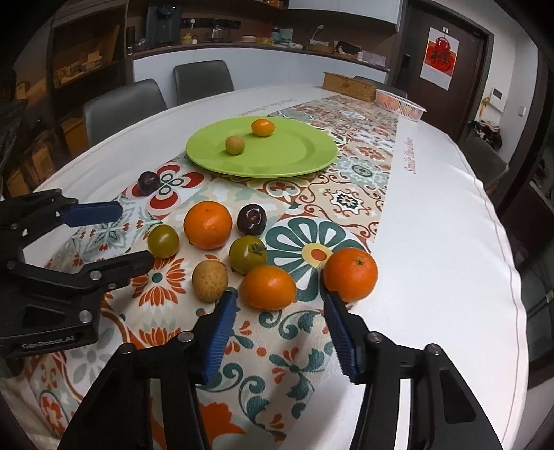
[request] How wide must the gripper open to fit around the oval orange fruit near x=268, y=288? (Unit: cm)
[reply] 3.6 cm
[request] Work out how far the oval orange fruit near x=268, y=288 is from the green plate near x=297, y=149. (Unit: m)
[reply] 0.237 m
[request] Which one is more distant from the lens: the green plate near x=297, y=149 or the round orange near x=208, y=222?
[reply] the green plate
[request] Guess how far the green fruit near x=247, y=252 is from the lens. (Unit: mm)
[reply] 147 mm
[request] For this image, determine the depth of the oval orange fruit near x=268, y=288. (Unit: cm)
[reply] 13.0 cm
